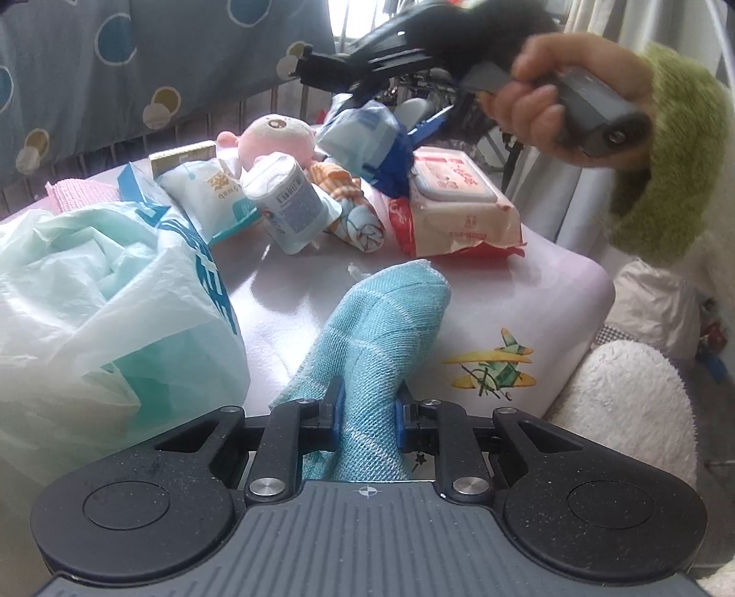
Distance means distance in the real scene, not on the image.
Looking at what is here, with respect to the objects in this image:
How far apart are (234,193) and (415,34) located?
0.192 m

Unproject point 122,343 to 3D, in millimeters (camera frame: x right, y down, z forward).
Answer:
(-66, 10, 76)

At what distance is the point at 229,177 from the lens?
267 mm

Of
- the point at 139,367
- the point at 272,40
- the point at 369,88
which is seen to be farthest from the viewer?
the point at 272,40

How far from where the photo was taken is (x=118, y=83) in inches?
31.64

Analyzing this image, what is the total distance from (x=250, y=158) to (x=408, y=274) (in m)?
0.249

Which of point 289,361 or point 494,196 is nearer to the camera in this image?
point 289,361

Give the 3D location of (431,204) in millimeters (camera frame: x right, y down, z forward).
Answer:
(54, -86, 281)

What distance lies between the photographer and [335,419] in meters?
0.104

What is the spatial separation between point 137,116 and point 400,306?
1.402 meters

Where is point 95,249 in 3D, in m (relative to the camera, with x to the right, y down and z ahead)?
(-0.097, -0.020, 0.093)

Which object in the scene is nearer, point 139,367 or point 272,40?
point 139,367

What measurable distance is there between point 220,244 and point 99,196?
0.118 m

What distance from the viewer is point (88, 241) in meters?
0.095

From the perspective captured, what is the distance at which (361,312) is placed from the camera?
0.151 meters

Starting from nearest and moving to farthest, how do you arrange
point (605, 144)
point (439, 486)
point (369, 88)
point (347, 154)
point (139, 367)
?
point (439, 486), point (139, 367), point (605, 144), point (369, 88), point (347, 154)

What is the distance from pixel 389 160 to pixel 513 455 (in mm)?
239

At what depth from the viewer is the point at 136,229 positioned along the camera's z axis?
112 millimetres

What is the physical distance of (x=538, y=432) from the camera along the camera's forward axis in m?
0.082

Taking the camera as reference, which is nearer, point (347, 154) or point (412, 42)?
point (412, 42)

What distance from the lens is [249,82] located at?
1.133 metres

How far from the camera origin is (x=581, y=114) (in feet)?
0.424

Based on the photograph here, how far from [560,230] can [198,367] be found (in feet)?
3.524
